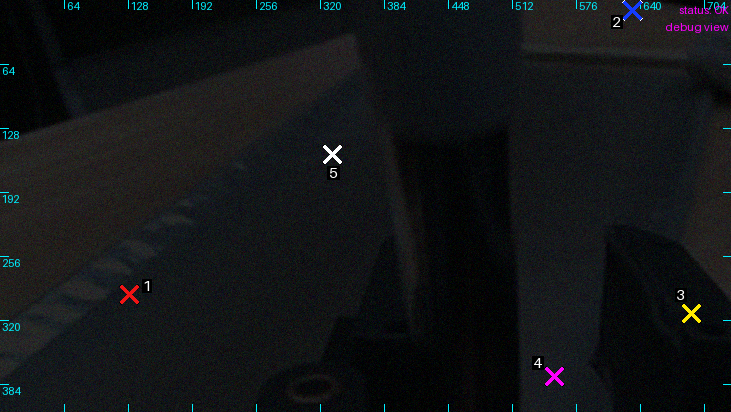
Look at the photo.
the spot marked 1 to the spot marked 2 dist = 508 mm
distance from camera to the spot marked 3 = 75 mm
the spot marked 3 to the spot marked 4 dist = 179 mm
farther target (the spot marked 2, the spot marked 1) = the spot marked 2
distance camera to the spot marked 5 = 439 mm
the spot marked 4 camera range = 243 mm
